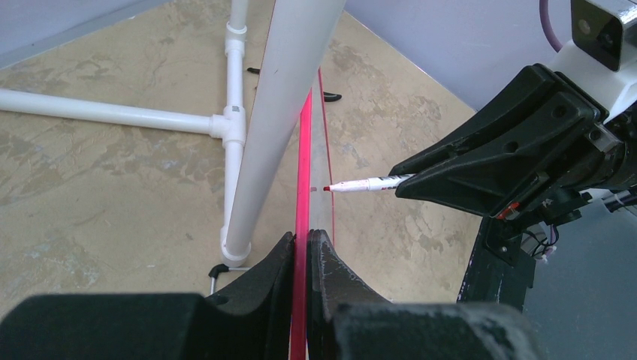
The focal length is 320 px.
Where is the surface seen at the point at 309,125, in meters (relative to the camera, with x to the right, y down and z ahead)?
(-0.007, -0.030, 0.169)

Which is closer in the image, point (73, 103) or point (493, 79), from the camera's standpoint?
point (73, 103)

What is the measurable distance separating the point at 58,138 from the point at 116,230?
14.6cm

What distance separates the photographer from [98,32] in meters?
0.497

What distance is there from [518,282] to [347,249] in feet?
1.058

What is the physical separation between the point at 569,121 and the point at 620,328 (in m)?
0.653

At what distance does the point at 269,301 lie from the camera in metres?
0.071

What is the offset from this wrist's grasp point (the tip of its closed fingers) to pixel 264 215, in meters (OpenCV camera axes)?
(-0.076, 0.022, 0.306)

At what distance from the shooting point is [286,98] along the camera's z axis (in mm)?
168

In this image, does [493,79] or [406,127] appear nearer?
[406,127]

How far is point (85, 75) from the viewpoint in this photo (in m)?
0.456

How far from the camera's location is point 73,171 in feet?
1.280

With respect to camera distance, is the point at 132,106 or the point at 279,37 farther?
the point at 132,106

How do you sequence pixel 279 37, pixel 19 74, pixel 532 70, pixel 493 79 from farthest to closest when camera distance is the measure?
pixel 493 79
pixel 19 74
pixel 532 70
pixel 279 37

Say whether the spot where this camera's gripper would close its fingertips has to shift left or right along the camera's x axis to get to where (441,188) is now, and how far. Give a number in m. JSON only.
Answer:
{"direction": "right", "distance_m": 0.093}

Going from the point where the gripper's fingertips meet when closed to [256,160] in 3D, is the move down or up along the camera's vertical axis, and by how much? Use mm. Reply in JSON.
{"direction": "up", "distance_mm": 39}

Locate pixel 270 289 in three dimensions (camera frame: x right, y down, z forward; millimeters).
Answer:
(-13, 27, 82)

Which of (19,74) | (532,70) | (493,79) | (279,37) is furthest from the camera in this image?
(493,79)

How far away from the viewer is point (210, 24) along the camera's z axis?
23.21 inches

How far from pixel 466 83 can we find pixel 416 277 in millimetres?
536

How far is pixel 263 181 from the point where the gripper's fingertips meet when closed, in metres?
0.099

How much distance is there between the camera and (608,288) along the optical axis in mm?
631

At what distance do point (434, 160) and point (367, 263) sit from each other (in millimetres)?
278

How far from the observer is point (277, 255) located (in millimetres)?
108

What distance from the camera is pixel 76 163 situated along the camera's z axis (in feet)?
1.297

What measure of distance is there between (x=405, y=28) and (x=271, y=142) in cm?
71.7

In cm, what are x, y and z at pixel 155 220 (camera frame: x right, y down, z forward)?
(-20.9, 4.6, 39.7)
